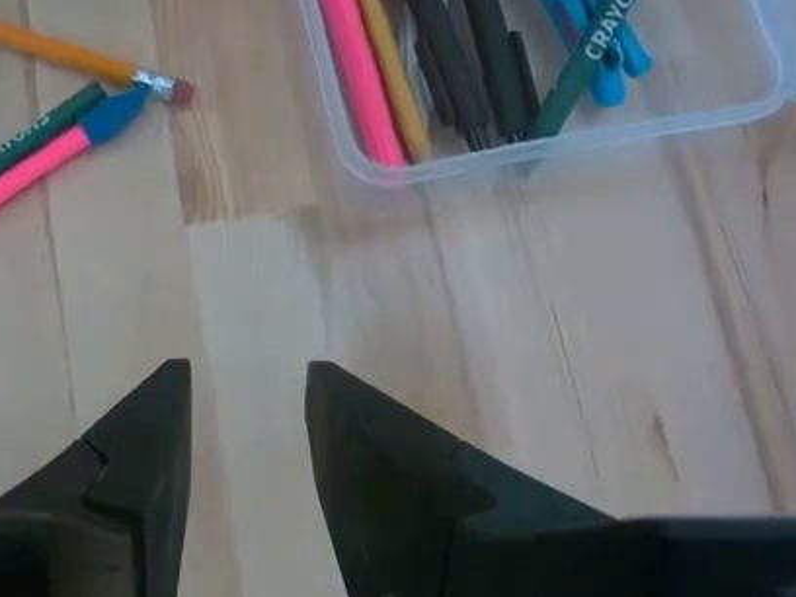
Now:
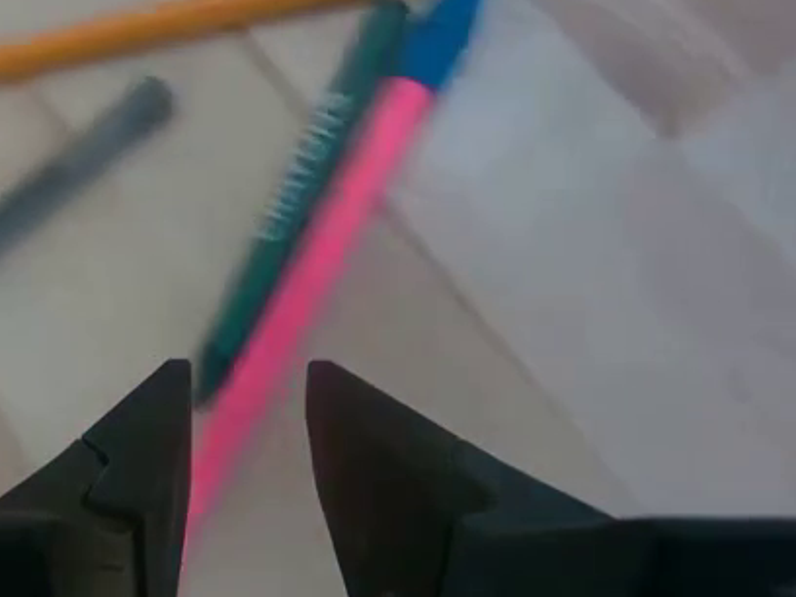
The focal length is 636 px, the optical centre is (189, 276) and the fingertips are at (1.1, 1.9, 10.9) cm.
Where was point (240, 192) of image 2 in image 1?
out of view
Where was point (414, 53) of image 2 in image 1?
[90, 116]
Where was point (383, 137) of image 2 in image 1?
[56, 151]
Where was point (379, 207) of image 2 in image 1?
[39, 183]
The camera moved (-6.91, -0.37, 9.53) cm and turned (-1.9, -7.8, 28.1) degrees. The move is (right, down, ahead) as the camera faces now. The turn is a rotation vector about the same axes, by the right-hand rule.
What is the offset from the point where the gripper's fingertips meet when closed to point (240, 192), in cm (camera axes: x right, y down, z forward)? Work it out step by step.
Match in image 1: out of view, so can't triangulate
Estimated depth ≈ 13.3 cm
Right of the camera = (x - centre x) · depth / focal length = (240 - 189) · 13.3 / 636 = 1.1 cm
Down from the camera = (y - centre y) · depth / focal length = (192 - 276) · 13.3 / 636 = -1.8 cm
Offset = (right, down, depth) - fingertips = (1.1, -1.8, 13.3) - (1.1, 1.9, 10.9) = (0.0, -3.7, 2.4) cm
Between the fingers? no
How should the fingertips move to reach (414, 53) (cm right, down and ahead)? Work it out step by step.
Match in image 1: (90, 116)
Lens distortion: small
Without the rotation = (90, 116) rotated by (1.9, 7.8, -28.1) degrees = (106, 142)
Disparity in x = 106 - 414 = -308 px
Pixels from centre = 106 - 189 = -83 px
Depth = (focal length · move right - pixels from centre · move ahead) / disparity = (636 · (-6.91) - (-83) · 9.53) / (-308) = (-4394.76 - (-790.99)) / (-308) = -3603.77 / (-308) = 11.7 cm
Right of the camera = (x - centre x) · depth / focal length = (414 - 189) · 11.7 / 636 = 4.1 cm
Down from the camera = (y - centre y) · depth / focal length = (53 - 276) · 11.7 / 636 = -4.1 cm
Offset = (right, down, depth) - fingertips = (4.1, -4.1, 11.7) - (1.1, 1.9, 10.9) = (3.0, -6.0, 0.8) cm
Between the fingers? no
